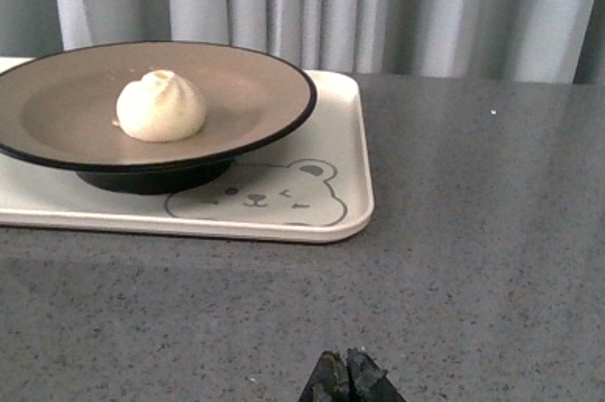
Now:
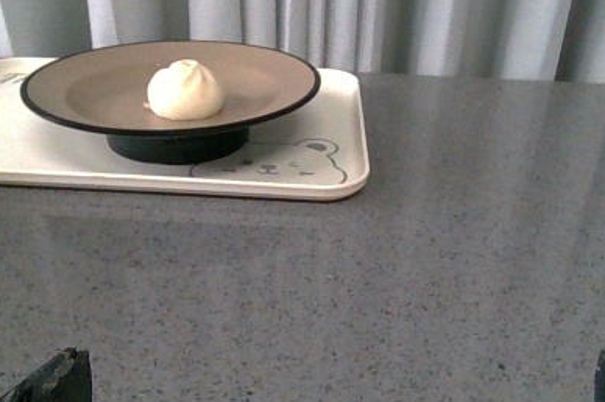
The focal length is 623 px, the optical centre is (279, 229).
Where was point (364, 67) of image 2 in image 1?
[363, 67]
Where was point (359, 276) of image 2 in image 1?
[364, 349]
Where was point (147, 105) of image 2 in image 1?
[116, 122]
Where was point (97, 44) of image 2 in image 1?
[67, 41]
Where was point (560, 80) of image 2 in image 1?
[580, 82]
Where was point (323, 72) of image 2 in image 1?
[319, 79]
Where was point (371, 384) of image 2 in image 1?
out of view
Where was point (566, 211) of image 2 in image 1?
[603, 253]
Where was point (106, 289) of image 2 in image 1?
[57, 370]
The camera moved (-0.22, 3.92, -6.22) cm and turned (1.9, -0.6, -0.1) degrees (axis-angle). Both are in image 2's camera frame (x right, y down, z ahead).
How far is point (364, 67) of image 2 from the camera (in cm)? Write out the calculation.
Match in image 1: (363, 67)
Lens distortion: small
Without the rotation = (363, 67) rotated by (-1.9, 0.6, 0.1) degrees = (369, 89)
Parallax in y = 89 - 67 = 22 px
Pixels from centre = 89 - 229 = -140 px
Depth = (focal length × move down - pixels from centre × move ahead) / parallax = (623 × 3.92 - (-140) × (-6.22)) / 22 = (2442.16 - 870.8) / 22 = 1571.36 / 22 = 71.4 cm
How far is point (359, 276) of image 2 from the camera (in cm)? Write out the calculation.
Match in image 1: (364, 349)
Lens distortion: small
Without the rotation = (364, 349) rotated by (-1.9, 0.6, 0.1) degrees = (371, 371)
Parallax in y = 371 - 276 = 95 px
Pixels from centre = 371 - 229 = 142 px
Depth = (focal length × move down - pixels from centre × move ahead) / parallax = (623 × 3.92 - 142 × (-6.22)) / 95 = (2442.16 - (-883.24)) / 95 = 3325.4 / 95 = 35.0 cm
